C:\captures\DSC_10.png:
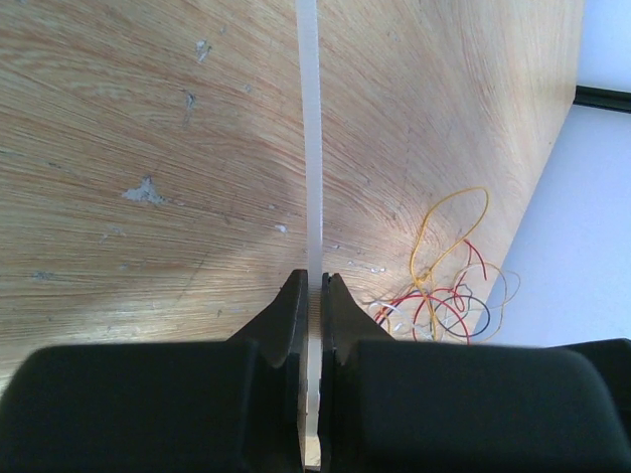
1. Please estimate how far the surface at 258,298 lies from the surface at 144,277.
around 60 mm
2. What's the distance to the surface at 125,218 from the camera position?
around 109 mm
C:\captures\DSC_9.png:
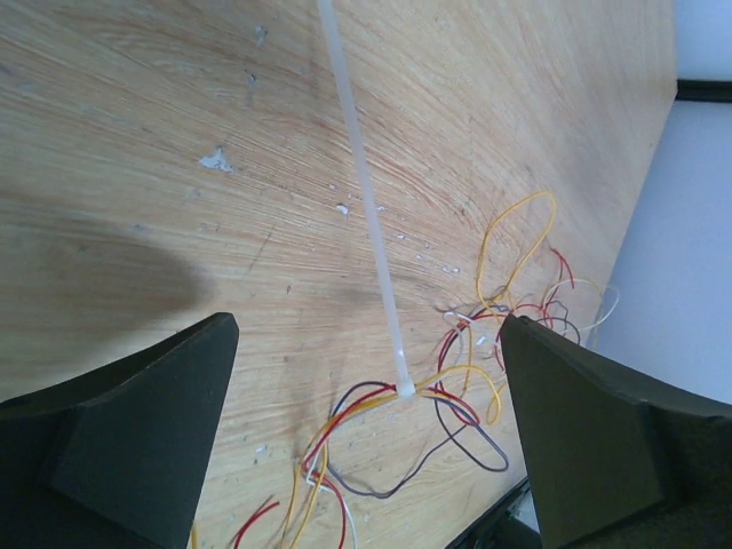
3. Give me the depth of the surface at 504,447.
around 572 mm
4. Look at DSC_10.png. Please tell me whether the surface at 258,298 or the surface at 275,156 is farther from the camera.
the surface at 258,298
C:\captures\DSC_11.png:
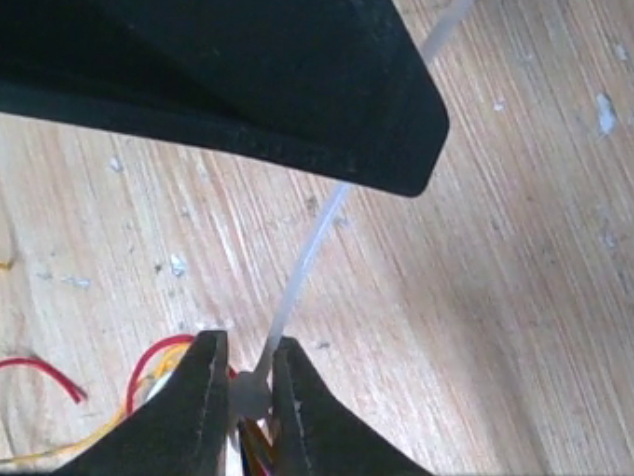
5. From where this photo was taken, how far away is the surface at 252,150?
around 98 mm
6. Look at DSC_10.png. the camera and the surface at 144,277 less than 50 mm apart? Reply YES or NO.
NO
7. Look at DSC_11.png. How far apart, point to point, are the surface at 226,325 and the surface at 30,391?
around 76 mm
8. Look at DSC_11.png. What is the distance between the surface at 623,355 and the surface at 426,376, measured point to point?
around 44 mm
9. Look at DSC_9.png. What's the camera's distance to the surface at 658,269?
around 816 mm
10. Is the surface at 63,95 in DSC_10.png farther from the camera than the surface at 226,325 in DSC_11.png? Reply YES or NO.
NO
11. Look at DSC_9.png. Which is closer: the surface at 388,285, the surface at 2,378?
the surface at 2,378
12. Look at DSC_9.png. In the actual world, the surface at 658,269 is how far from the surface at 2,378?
around 943 mm
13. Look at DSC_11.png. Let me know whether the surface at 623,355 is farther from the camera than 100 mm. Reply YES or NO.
YES
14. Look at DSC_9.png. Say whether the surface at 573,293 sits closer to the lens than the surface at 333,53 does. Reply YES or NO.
NO
